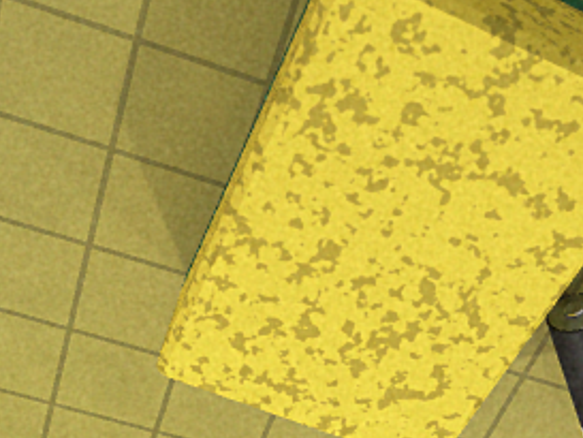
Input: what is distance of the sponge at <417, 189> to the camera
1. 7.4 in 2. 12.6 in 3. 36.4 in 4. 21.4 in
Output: 1.
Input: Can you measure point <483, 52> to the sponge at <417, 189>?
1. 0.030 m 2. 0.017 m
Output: 1.
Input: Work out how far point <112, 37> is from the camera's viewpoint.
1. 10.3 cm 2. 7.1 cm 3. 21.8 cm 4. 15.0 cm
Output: 3.
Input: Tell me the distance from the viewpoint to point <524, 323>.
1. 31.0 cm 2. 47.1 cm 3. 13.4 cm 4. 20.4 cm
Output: 4.
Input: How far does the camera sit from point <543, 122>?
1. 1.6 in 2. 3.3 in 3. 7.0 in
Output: 3.
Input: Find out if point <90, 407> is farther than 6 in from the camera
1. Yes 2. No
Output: 1.
